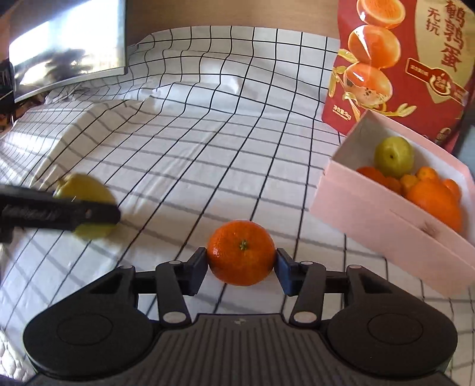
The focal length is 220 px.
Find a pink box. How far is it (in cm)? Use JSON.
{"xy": [386, 232], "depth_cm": 16.4}
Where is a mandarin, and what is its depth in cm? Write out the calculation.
Position in the image: (241, 252)
Edge pixels: (207, 253), (275, 253)
Apparent span = 275 - 207 = 68 px
Real span ≈ 4.0 cm
Depth = focal length · real span / apparent span = 220 · 4.0 / 68 = 12.9 cm
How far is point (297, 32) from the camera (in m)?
0.315
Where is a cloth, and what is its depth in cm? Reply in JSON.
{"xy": [207, 148], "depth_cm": 29.7}
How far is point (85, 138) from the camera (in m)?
0.305
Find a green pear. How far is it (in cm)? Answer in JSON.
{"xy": [393, 157], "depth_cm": 23.5}
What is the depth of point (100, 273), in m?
0.162
